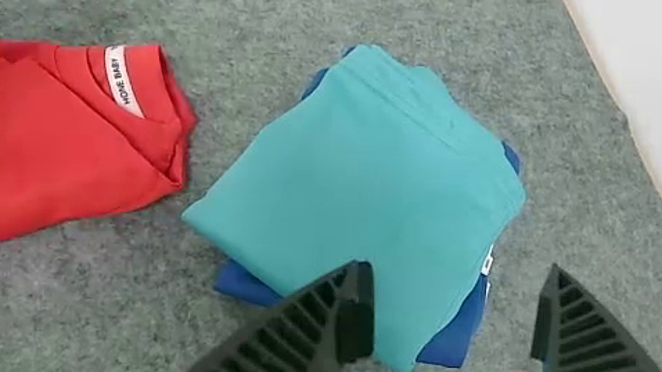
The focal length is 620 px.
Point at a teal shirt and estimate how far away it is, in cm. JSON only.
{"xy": [360, 170], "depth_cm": 34.4}
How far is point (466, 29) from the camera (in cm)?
52.0
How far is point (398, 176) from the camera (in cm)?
35.1
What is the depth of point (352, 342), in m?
0.12
